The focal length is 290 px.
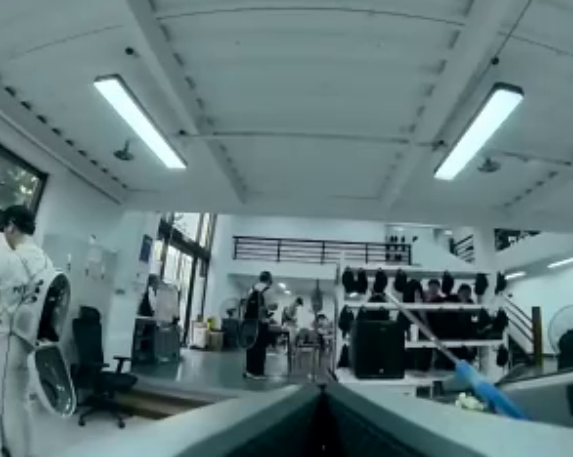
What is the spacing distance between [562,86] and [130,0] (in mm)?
2815

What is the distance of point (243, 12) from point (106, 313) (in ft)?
11.030

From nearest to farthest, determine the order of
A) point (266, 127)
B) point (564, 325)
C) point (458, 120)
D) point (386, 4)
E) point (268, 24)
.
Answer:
point (386, 4) < point (268, 24) < point (458, 120) < point (266, 127) < point (564, 325)

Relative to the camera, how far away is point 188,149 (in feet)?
9.493

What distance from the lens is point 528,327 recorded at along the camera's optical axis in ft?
16.062

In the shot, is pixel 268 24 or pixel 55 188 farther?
pixel 55 188

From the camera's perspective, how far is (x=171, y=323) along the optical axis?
4794 millimetres

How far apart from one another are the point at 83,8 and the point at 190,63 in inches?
31.09

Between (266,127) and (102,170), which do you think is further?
(102,170)

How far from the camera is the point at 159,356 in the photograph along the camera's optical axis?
13.839ft

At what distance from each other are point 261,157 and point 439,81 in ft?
6.070

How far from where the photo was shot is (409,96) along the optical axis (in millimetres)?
1967

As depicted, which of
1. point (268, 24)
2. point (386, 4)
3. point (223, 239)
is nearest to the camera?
point (386, 4)

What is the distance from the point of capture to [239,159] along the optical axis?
10.155ft

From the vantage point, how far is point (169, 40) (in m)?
1.671

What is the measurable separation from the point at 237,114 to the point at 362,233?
3335 mm

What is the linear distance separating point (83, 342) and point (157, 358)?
6.204 feet

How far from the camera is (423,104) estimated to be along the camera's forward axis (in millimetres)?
2014

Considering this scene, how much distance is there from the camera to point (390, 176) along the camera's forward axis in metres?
3.144

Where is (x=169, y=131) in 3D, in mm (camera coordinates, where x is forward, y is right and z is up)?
(2675, -1129, 924)

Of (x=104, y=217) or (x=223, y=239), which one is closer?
(x=104, y=217)

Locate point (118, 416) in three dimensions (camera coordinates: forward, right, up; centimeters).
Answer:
(239.1, -166.4, -181.9)

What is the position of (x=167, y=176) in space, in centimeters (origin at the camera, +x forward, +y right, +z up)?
(361.8, -152.1, 65.8)
